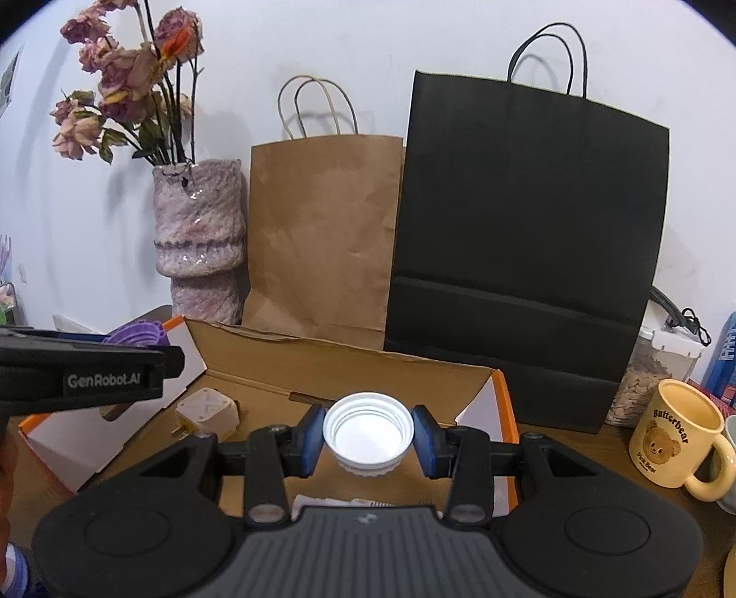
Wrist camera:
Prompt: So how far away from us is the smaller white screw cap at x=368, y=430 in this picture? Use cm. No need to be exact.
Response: 14 cm.

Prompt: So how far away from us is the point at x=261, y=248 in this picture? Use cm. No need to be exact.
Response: 43 cm.

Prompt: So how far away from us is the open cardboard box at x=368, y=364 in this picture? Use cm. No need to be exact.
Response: 32 cm.

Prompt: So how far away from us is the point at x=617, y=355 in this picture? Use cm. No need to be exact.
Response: 28 cm.

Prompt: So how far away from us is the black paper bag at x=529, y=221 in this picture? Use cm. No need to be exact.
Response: 27 cm.

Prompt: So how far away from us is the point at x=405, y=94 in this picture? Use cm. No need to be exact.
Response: 35 cm.

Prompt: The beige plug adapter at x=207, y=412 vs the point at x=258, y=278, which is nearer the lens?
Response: The beige plug adapter at x=207, y=412.

